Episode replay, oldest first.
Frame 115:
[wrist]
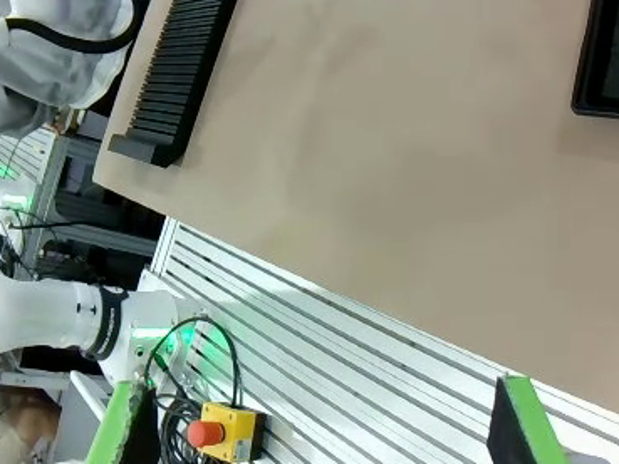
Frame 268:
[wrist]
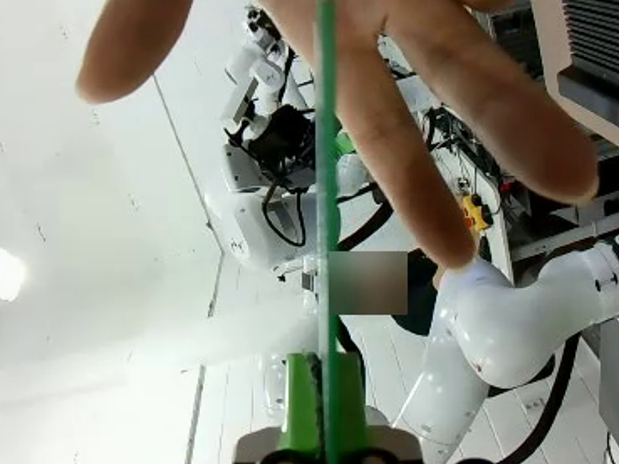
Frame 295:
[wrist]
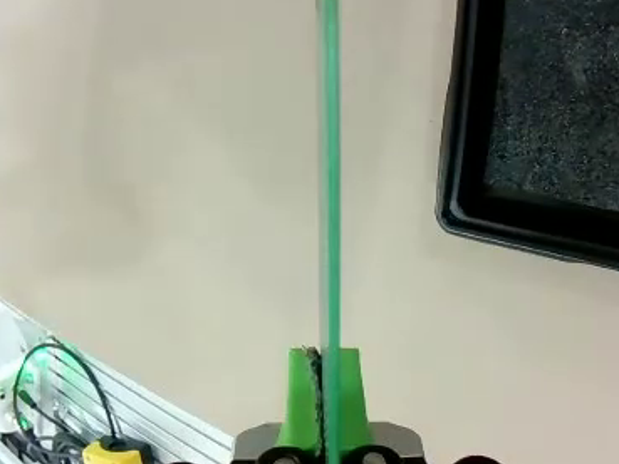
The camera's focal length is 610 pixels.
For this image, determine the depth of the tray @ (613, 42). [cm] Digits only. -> 22.3
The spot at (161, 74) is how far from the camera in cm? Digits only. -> 39.1
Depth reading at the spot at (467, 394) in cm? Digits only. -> 30.8
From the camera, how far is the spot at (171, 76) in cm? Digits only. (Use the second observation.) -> 464.8
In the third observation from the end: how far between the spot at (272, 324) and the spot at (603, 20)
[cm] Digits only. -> 62.6
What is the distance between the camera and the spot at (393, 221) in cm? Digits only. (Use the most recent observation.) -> 31.3
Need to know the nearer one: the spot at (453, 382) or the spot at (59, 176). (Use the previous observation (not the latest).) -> spot at (453, 382)
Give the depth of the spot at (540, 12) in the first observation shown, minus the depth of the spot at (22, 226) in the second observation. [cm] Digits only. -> -459.8
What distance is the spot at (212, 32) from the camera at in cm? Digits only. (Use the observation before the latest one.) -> 443.4
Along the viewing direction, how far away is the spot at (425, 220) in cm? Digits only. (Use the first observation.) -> 53.8
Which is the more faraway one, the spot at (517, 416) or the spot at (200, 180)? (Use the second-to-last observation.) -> spot at (200, 180)
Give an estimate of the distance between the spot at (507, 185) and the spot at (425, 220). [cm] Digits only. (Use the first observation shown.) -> 8.7
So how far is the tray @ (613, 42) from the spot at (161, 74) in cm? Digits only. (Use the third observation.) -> 28.4
